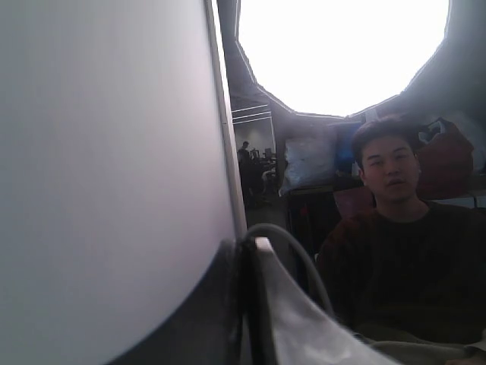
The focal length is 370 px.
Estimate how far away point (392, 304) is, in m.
1.093
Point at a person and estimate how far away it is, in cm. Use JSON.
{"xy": [394, 227], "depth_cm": 123.8}
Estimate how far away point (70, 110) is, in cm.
70.0
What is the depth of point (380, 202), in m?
1.279
